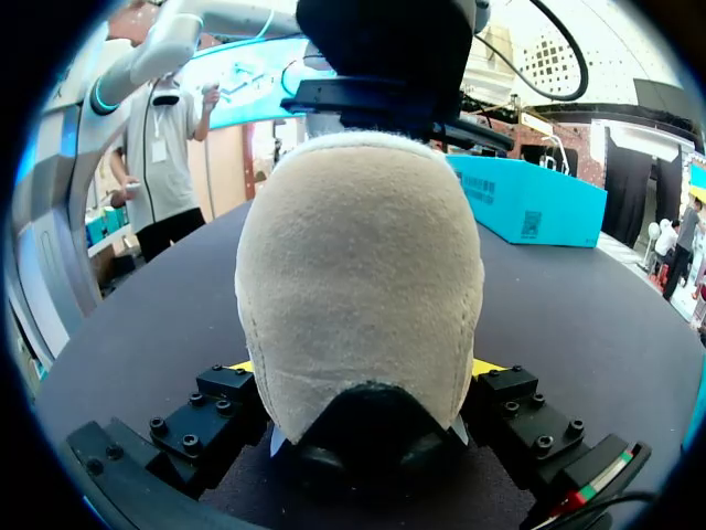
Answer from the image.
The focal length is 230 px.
The depth of pixel (170, 256) is 30.4 cm.
Measured from the camera, pixel (286, 163) is 5.2 cm away.
The straight-line distance between pixel (511, 277) and pixel (402, 93) is 23.1 cm.
The estimated depth of pixel (402, 93) from the camera is 9.1 cm.
